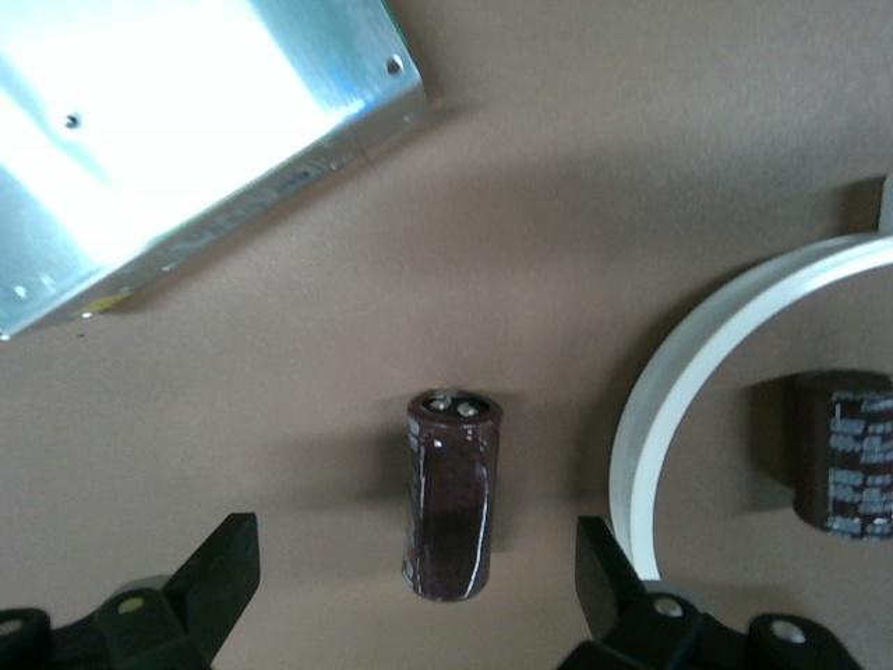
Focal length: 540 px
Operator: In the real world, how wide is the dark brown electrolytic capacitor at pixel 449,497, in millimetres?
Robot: The span of the dark brown electrolytic capacitor at pixel 449,497 from edge to edge is 26mm.
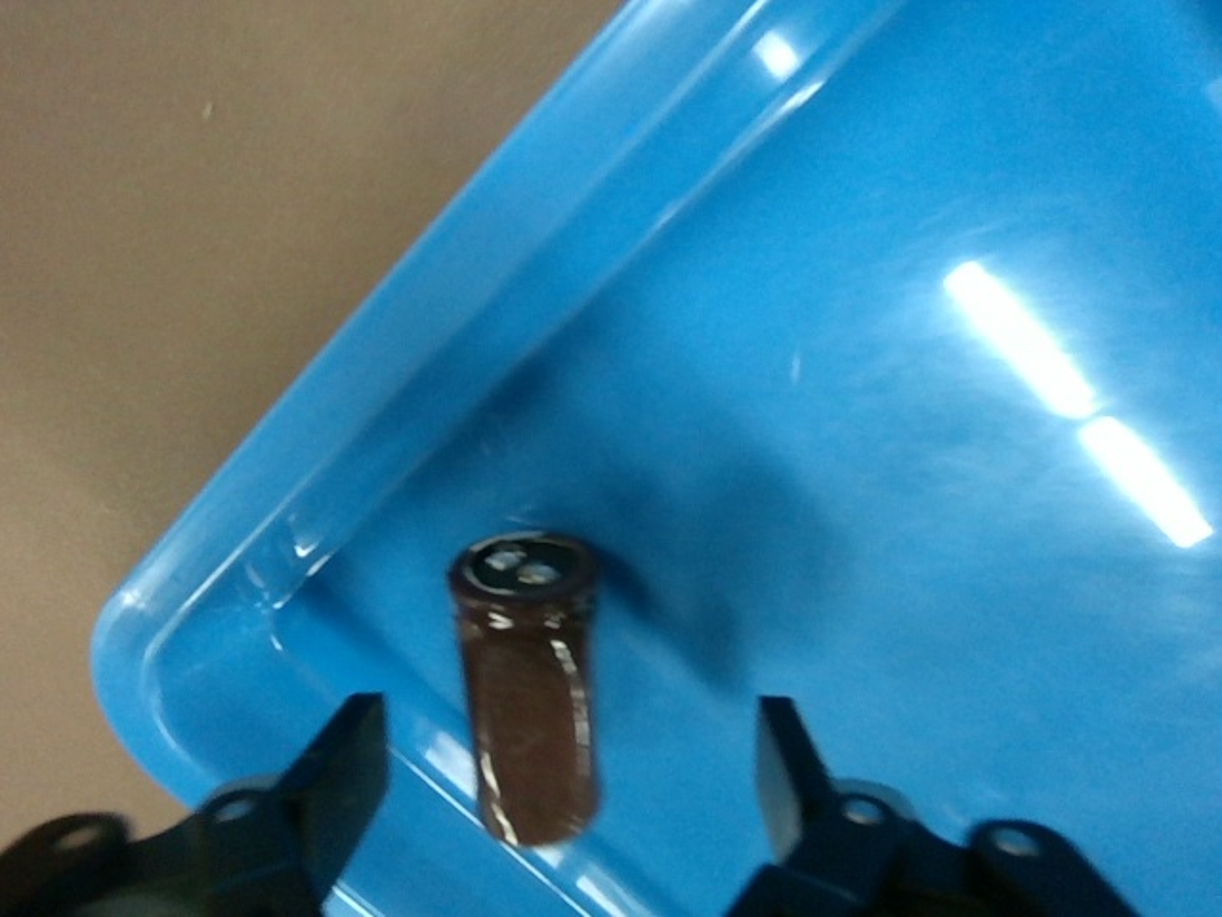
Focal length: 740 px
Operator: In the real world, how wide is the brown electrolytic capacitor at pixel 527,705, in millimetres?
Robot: The span of the brown electrolytic capacitor at pixel 527,705 from edge to edge is 25mm.
